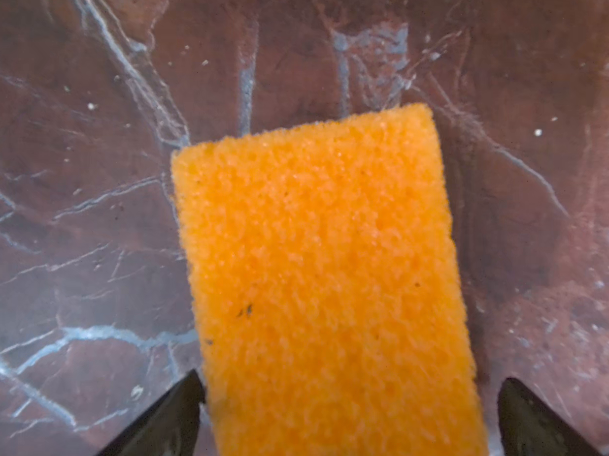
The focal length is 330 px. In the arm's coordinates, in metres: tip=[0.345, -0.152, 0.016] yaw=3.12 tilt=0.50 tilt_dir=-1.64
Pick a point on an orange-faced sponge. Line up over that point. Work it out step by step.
Orange-faced sponge: pixel (327, 285)
Spot straight below the gripper: (345, 402)
Gap right in the picture ≈ -0.005 m
Gap up in the picture ≈ 0.033 m
Picture right, in the arm's axes = (cos(yaw), sin(yaw)) = (cos(3.12), sin(3.12)) = (-1.000, 0.022)
Picture up, in the arm's axes = (-sin(yaw), cos(yaw)) = (-0.022, -1.000)
Move = gap right · picture right + gap up · picture up = -0.005 · (-1.000, 0.022) + 0.033 · (-0.022, -1.000) = (0.004, -0.033) m
New position = tip + move = (0.345, -0.152) + (0.004, -0.033) = (0.349, -0.185) m
Length of the move = √(0.004² + (-0.033)²) = 0.033 m
Lined up to begin with (within 0.02 m)? 0.033 ≥ 0.02, so no
